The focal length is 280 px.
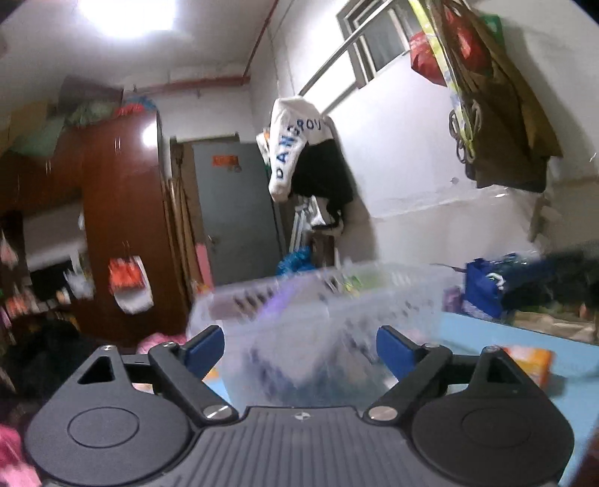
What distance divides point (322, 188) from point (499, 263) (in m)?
0.946

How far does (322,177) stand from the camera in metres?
1.422

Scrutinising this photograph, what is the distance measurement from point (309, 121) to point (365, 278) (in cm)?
134.3

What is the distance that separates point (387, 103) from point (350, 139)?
0.354 meters

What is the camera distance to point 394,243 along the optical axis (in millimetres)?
1291

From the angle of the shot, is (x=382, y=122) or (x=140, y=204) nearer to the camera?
(x=382, y=122)

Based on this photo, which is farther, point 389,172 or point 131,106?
point 131,106

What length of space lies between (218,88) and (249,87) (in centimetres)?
37.7

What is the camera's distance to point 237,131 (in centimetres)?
286.4

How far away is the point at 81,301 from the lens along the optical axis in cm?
189.8

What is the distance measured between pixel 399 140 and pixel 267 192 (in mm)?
1918

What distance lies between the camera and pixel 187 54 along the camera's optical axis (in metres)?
2.215

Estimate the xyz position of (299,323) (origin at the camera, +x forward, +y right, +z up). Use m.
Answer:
(0.216, 0.000, -0.045)

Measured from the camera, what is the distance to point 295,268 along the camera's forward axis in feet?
6.132

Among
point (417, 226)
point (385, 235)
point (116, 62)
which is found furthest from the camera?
point (116, 62)

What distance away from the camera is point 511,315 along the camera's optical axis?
21.35 inches

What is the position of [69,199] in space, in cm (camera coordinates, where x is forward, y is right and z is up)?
(200.1, -227.3, 65.0)

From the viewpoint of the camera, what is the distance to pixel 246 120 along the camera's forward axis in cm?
288.5

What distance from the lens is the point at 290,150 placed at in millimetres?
1283

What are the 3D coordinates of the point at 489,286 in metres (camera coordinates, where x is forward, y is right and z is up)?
(0.685, 0.558, -0.062)

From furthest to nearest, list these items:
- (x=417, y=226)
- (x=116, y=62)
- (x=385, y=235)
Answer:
(x=116, y=62) > (x=385, y=235) > (x=417, y=226)

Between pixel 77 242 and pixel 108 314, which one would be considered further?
pixel 77 242

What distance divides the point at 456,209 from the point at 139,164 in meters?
2.386
